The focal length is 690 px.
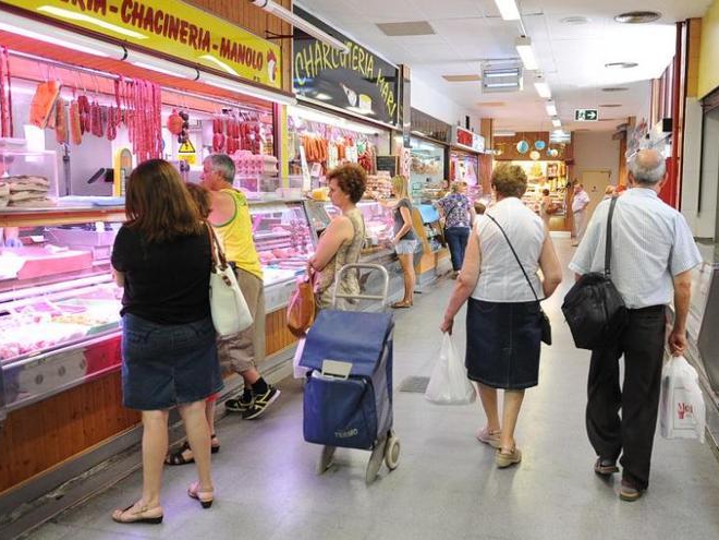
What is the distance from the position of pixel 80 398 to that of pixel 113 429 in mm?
354

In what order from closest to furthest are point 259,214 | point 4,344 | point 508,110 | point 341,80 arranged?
point 4,344, point 259,214, point 341,80, point 508,110

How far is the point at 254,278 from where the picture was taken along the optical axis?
452 cm

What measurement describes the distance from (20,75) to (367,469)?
3288 millimetres

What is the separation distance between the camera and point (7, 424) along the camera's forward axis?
3.09 meters

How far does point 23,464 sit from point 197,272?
1.18 metres

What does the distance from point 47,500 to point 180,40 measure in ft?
10.0

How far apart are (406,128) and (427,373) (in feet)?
20.3

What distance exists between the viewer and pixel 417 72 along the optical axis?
11.8 metres

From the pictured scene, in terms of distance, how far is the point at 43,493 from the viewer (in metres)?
3.27

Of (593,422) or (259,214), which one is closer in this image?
(593,422)

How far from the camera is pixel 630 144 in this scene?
17528 mm

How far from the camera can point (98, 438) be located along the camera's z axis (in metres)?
3.67

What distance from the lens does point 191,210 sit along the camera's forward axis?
119 inches

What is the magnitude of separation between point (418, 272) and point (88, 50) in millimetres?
6686

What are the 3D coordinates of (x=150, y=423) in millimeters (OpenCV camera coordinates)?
(-916, 677, 3092)

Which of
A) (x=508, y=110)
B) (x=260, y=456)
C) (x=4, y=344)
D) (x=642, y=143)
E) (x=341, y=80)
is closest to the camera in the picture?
(x=4, y=344)

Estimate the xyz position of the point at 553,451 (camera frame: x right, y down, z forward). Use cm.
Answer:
(112, 105, 390)

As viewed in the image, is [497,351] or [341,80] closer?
[497,351]

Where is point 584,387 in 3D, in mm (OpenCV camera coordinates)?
(1723, 902, 5156)

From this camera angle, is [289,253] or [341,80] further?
[341,80]

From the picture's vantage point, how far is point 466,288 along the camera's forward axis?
357 cm

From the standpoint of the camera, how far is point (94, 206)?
3634mm
